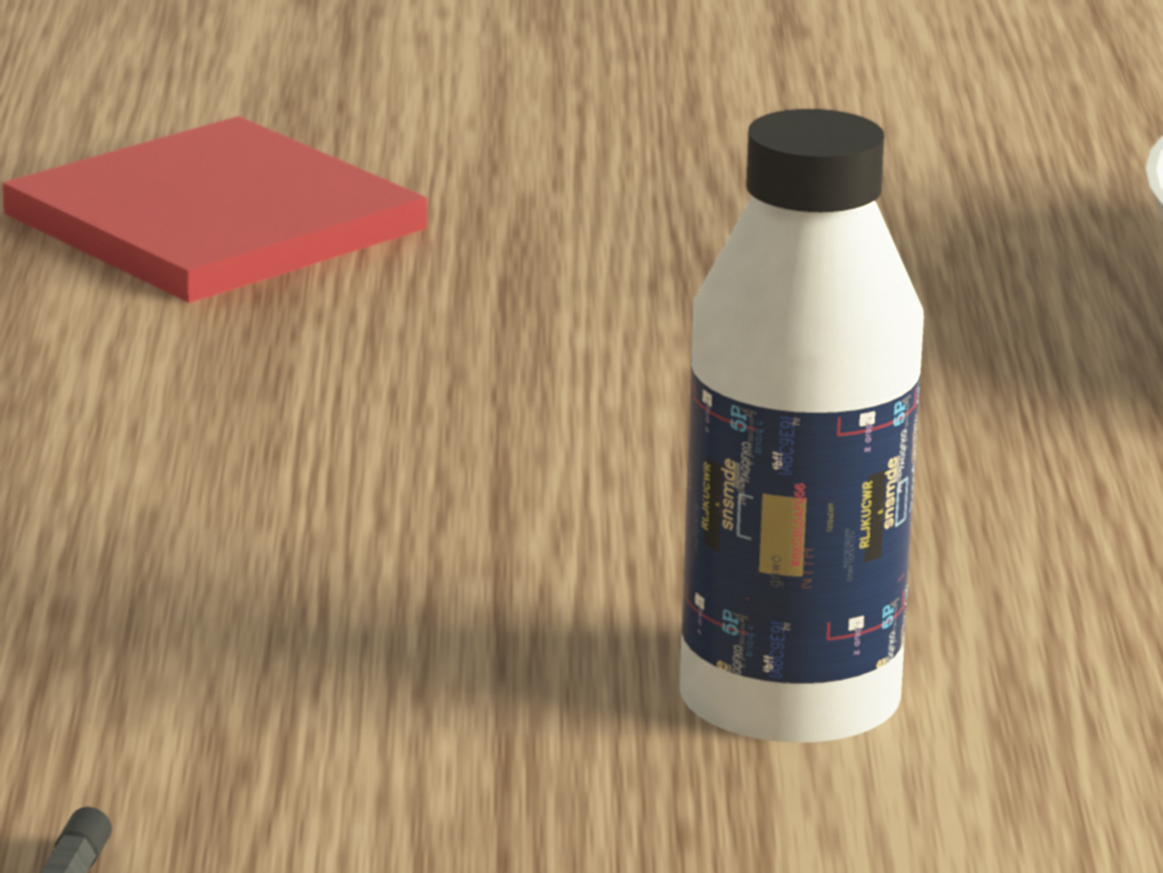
I'd like to know the distance between the tile at (214, 208) and the bottle at (801, 444).
(A) 0.04 m (B) 0.08 m (C) 0.17 m (D) 0.34 m
(D) 0.34 m
What distance is the bottle at (801, 444) from the camera at?
(A) 0.26 m (B) 0.50 m (C) 0.14 m (D) 0.95 m
(D) 0.95 m
Okay, the tile at (214, 208) versus pixel (707, 454): which one's closer to the camera?
(A) the tile at (214, 208) (B) pixel (707, 454)
(B) pixel (707, 454)
Report the depth value at pixel (223, 177).
(A) 2.24 m (B) 6.99 m (C) 1.27 m (D) 3.96 m
(C) 1.27 m
Which is at less depth: pixel (1030, 845) or pixel (1088, 46)?
(A) pixel (1088, 46) (B) pixel (1030, 845)
(B) pixel (1030, 845)
